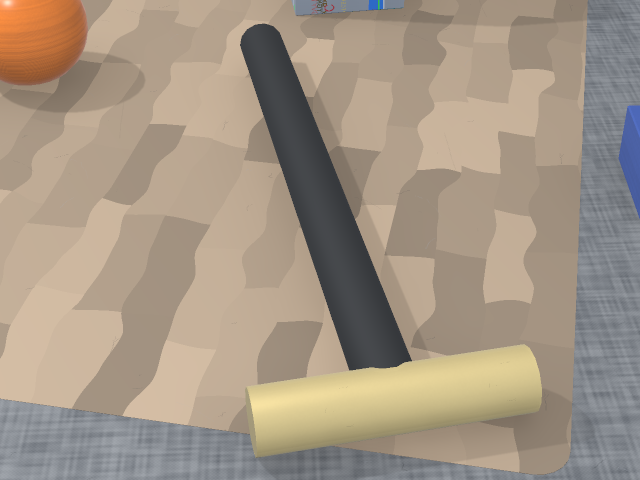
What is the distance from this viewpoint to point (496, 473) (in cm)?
43.6

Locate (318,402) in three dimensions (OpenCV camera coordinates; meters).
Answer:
(-0.001, 0.060, 0.431)

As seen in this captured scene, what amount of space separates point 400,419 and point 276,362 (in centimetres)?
7.0

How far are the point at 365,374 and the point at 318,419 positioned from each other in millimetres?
26

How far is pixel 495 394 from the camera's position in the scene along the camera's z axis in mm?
441

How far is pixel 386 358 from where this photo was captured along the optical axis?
449 millimetres

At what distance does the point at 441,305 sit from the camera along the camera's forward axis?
0.513 metres

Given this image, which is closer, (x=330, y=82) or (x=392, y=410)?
(x=392, y=410)

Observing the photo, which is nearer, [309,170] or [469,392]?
[469,392]

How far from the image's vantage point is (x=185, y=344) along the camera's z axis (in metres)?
0.494

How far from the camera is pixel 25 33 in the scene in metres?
0.630

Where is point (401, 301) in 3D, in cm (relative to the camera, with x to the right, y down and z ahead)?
(3.6, 2.7, 51.5)

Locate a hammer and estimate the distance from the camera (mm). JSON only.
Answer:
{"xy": [359, 309], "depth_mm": 472}

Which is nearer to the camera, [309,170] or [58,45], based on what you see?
[309,170]

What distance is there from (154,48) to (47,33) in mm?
87

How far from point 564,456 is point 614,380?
0.162 feet

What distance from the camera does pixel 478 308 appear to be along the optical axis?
1.677ft

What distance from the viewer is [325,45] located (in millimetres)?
709
